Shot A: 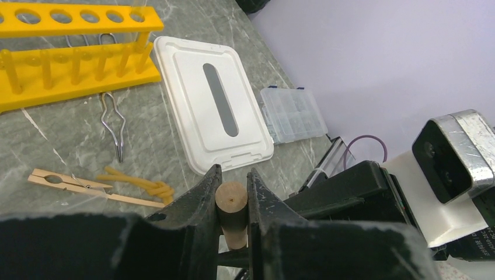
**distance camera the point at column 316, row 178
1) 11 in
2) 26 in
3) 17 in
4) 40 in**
2) 26 in

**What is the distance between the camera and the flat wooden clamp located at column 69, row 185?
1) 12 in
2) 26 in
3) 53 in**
1) 12 in

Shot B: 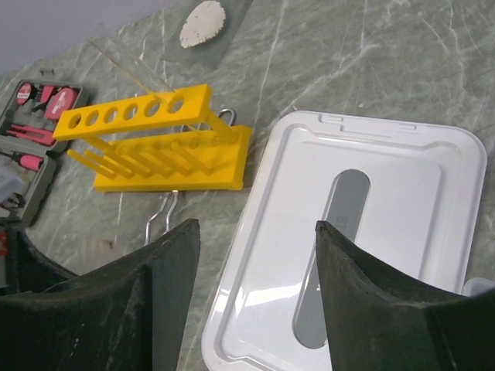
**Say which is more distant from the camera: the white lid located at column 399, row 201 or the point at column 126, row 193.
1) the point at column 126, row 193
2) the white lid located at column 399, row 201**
1) the point at column 126, row 193

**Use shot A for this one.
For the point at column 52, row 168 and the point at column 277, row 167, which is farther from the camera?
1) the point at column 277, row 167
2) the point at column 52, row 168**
1) the point at column 277, row 167

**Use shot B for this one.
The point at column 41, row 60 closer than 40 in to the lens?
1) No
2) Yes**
2) Yes

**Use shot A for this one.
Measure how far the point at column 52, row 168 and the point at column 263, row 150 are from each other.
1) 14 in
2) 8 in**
1) 14 in

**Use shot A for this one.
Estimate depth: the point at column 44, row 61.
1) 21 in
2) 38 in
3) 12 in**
3) 12 in

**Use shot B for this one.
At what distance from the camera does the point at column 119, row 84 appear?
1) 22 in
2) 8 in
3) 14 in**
1) 22 in

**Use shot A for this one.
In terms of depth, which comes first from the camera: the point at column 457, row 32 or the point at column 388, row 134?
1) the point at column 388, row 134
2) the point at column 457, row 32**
2) the point at column 457, row 32

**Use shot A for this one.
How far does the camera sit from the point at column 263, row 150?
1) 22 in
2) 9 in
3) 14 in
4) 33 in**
1) 22 in

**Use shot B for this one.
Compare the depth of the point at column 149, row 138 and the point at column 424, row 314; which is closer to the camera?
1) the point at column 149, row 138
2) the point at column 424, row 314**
2) the point at column 424, row 314

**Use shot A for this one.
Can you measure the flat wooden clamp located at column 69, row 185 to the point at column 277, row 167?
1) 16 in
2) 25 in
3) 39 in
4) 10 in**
1) 16 in

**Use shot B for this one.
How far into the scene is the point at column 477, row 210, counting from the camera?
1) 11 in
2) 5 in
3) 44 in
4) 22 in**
1) 11 in

